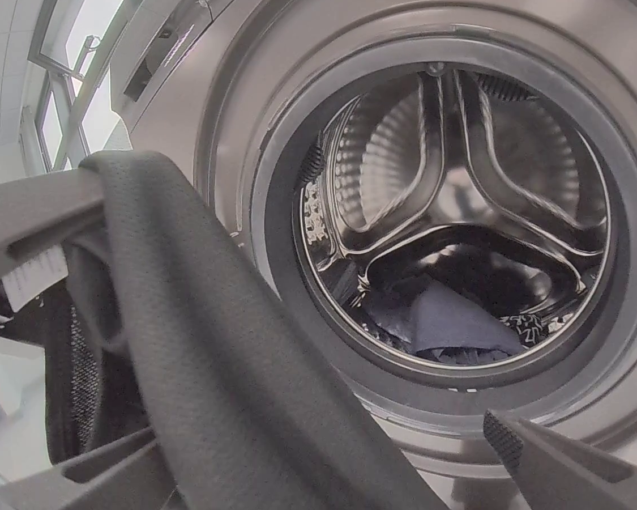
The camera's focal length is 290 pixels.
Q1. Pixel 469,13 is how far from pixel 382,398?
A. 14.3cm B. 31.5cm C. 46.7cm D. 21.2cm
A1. B. 31.5cm

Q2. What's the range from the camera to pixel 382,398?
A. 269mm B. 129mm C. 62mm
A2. A. 269mm

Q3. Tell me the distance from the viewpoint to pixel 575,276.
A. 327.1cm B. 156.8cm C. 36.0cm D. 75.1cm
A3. C. 36.0cm

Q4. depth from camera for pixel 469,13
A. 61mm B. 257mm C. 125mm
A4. C. 125mm

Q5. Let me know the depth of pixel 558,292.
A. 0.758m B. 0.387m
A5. B. 0.387m

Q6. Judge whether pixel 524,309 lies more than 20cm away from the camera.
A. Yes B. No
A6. A. Yes

